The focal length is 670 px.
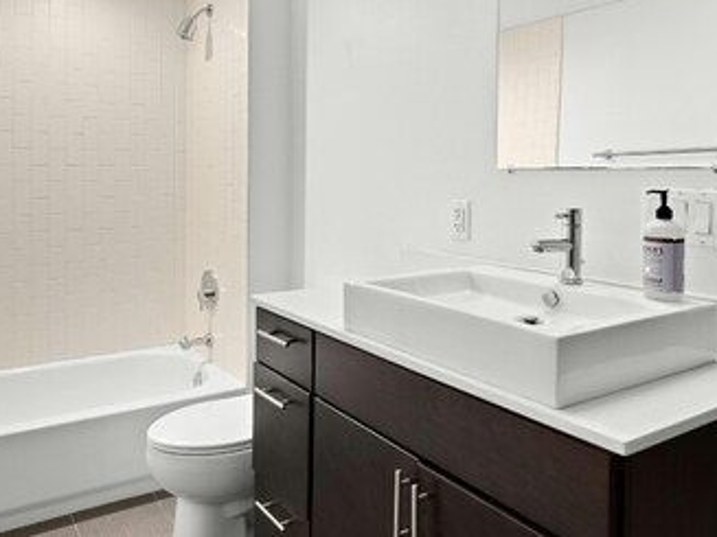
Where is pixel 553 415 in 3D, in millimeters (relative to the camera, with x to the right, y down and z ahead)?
(294, 219, 1077)

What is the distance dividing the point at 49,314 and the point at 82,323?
0.16m

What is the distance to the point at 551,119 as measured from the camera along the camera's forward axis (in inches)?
67.6

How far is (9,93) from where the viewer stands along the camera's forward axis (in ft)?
9.40

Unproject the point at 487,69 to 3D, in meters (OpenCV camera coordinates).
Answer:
(0.36, -0.57, 1.89)

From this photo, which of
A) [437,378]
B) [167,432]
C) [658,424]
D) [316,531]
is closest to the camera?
[658,424]

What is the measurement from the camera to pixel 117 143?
3162 millimetres

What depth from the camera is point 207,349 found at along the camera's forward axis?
10.6ft

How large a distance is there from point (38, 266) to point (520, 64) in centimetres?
236

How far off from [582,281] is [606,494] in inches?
28.1

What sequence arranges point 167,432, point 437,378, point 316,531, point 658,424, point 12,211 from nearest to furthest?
point 658,424 < point 437,378 < point 316,531 < point 167,432 < point 12,211

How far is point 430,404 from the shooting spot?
131cm

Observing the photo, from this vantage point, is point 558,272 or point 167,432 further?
point 167,432

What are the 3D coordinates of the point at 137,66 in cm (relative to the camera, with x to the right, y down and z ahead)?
(-110, -100, 317)

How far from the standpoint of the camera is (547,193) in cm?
175

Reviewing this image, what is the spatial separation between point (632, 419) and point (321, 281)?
67.4 inches

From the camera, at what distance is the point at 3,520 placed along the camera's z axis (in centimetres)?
237

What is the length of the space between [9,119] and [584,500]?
2.83 metres

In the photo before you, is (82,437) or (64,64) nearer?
(82,437)

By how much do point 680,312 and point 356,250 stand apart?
133 centimetres

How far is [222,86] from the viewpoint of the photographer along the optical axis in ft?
9.73

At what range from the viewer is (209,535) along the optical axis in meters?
2.20

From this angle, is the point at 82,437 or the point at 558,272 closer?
the point at 558,272
